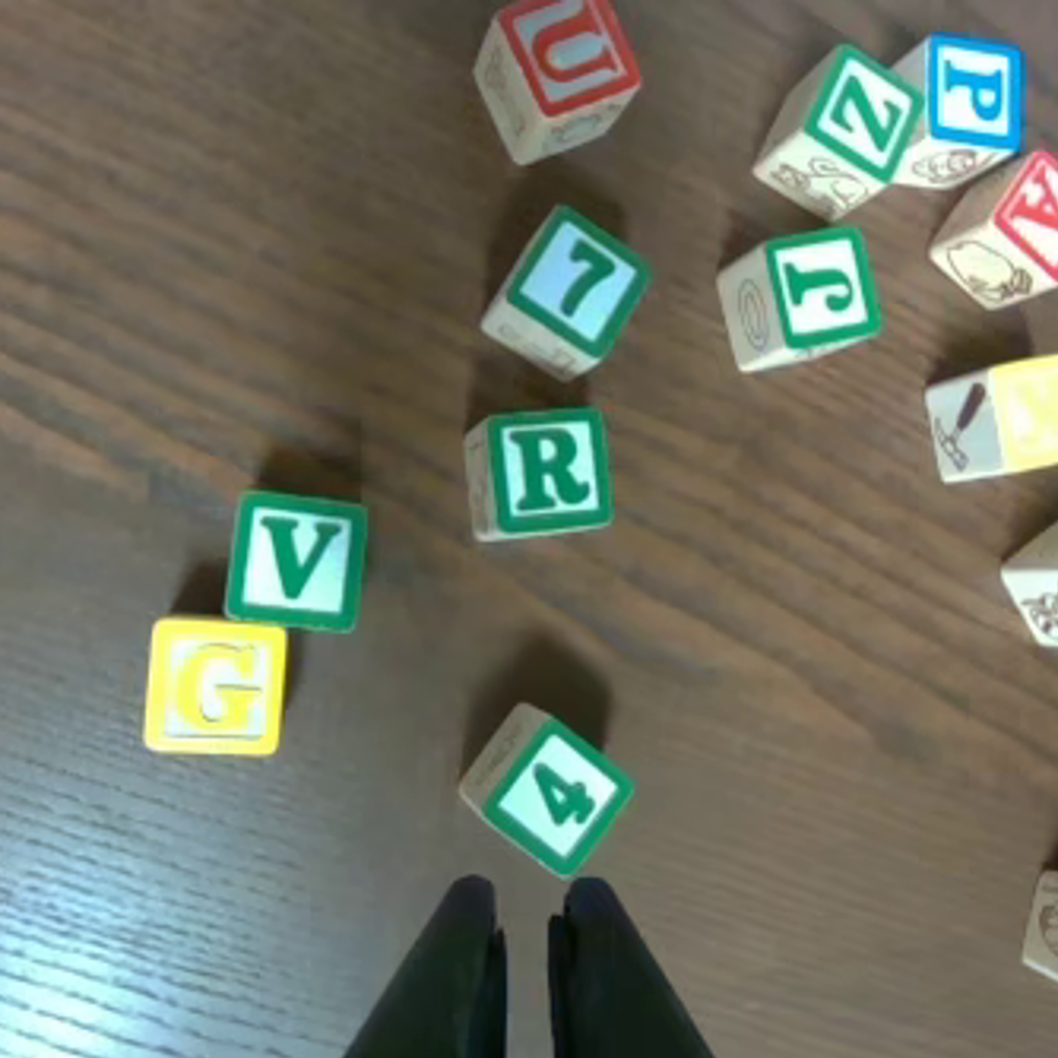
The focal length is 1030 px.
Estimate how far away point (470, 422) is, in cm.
28.3
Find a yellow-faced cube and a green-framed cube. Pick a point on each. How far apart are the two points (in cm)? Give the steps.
Yellow-faced cube: pixel (220, 660), depth ≈ 23.7 cm
Green-framed cube: pixel (299, 536), depth ≈ 24.2 cm
Difference in the image plane ≈ 3.3 cm
Depth difference = 24.2 - 23.7 = 0.5 cm
Total distance = √(difference in the image plane² + depth difference²) = √(3.3² + 0.5²) = 3.3 cm
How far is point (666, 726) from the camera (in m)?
0.295
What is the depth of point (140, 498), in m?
0.263
